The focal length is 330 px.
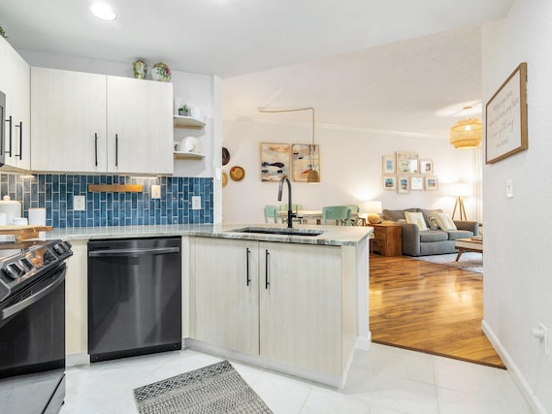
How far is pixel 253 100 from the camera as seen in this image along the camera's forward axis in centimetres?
514

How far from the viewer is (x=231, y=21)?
2.16 metres

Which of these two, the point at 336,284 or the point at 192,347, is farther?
the point at 192,347

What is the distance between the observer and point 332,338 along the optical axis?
1.78m

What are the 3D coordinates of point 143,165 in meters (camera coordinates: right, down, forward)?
(-1.03, -0.32, 2.48)

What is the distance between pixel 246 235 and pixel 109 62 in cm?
195

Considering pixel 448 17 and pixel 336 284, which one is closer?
pixel 336 284

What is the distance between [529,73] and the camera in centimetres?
173

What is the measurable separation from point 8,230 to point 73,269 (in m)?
0.41

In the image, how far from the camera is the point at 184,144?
2.74 m

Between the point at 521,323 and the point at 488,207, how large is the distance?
0.92 meters

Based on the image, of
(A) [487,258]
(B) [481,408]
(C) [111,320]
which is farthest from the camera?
(A) [487,258]

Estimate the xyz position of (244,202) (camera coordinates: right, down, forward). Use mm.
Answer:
(-598, -93, 6186)

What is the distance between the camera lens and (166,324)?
85.5 inches

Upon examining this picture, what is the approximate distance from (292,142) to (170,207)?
13.6 feet

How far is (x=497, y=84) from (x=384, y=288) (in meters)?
2.40

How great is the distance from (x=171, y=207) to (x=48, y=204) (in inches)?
36.4

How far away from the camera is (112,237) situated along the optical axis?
2027 mm

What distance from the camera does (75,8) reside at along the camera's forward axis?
6.41 feet

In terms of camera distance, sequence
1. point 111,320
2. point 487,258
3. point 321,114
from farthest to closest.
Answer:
point 321,114 > point 487,258 > point 111,320

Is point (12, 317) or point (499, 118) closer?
point (12, 317)

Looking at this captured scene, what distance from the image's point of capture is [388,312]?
3.03m

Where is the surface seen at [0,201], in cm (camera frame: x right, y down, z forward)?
(-189, -4, 216)
